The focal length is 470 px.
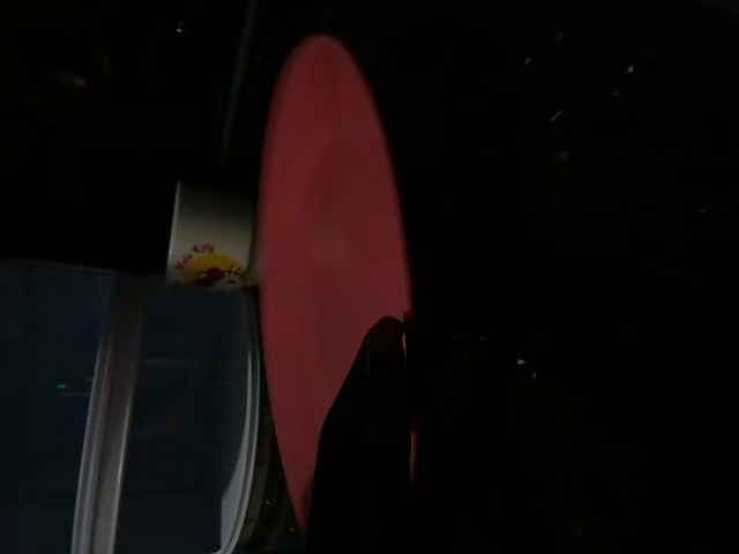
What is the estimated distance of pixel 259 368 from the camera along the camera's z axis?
33.2 cm

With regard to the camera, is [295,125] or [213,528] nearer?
[295,125]

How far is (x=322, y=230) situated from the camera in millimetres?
226

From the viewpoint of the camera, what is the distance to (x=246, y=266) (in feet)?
1.18

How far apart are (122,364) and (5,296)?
98 mm

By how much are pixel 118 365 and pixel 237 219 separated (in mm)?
127

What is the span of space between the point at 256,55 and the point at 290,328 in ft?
0.71

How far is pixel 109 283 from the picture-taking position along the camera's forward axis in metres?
0.36

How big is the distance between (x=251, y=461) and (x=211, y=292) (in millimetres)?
135

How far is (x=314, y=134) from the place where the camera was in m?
0.22

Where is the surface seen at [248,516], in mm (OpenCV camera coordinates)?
(-87, 167, 324)

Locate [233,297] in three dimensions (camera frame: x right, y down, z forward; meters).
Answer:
(-0.113, 0.018, 0.380)

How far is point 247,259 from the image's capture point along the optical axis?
35.6 centimetres

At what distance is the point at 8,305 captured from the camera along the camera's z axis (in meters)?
0.31

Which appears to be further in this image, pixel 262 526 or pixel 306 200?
pixel 262 526

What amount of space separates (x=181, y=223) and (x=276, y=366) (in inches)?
5.41

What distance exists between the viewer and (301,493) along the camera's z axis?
0.23 meters

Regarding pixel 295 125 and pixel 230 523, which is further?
pixel 230 523

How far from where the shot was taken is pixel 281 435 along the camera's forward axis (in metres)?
0.26

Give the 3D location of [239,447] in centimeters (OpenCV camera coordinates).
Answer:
(-9.1, 11.6, 31.7)

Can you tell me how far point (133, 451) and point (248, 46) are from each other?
29.2 centimetres
